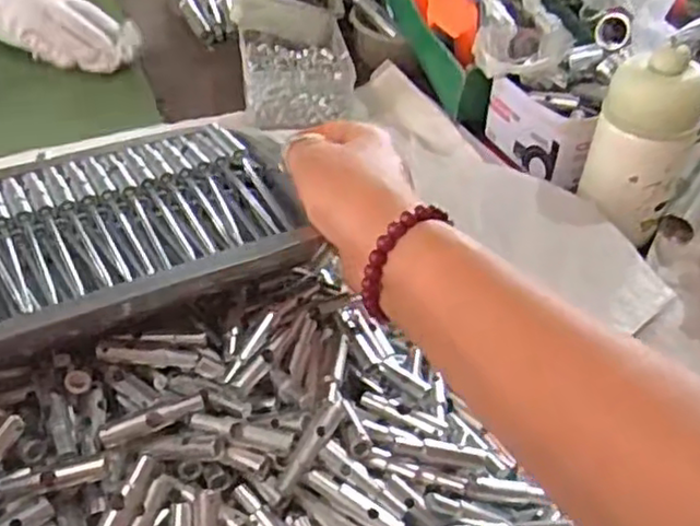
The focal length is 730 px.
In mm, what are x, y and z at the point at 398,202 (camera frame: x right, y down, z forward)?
(23, -27, 354)

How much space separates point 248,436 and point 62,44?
1.955 ft

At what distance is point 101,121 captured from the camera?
28.70 inches

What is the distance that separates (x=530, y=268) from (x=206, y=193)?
23.6cm

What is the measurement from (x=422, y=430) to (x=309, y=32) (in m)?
0.540

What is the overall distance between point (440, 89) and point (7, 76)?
17.96 inches

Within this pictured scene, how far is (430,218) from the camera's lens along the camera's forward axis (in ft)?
1.148

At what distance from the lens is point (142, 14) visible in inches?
36.22

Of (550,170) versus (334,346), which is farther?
(550,170)

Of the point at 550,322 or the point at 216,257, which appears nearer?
the point at 550,322

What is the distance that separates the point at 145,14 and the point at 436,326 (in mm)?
730

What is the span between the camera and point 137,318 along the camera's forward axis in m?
0.387

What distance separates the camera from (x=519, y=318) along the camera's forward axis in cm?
30.1

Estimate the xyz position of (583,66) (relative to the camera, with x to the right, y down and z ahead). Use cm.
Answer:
(21.4, -17.6, 69.5)

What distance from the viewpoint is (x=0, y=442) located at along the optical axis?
0.338 metres

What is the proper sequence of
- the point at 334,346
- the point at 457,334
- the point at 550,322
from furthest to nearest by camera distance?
1. the point at 334,346
2. the point at 457,334
3. the point at 550,322

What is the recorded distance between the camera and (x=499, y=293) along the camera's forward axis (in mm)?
309

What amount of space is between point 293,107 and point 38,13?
31.0 cm

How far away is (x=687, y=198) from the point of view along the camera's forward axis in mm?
592

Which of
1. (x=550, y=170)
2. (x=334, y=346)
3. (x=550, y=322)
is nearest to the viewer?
(x=550, y=322)

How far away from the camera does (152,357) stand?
0.376m

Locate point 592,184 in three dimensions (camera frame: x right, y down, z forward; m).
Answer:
(0.187, -0.058, 0.576)
